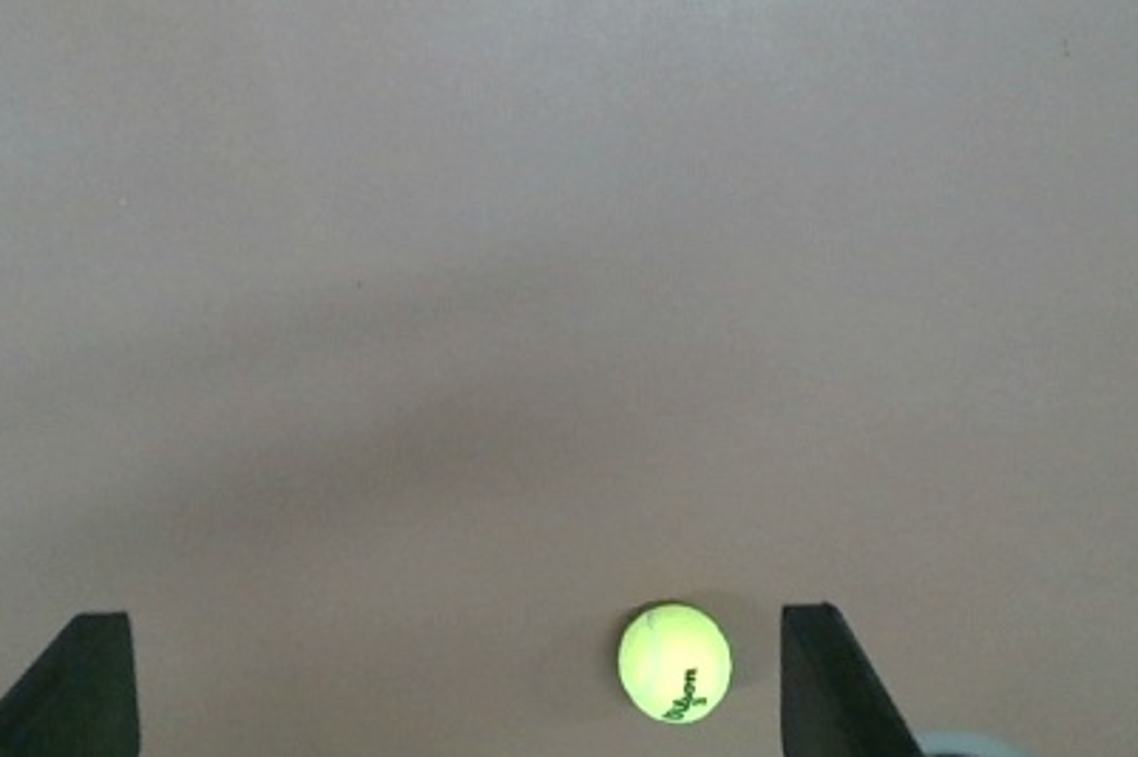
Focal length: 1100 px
- Can the hand, opened 110 mm, get around the tennis ball seen at [674, 647]? Write 1 for yes and 0 for no.
= 1
- How far does the tennis ball seen at [674, 647] lie from the point of view of this shot, in millimeters? Digits only.
= 648
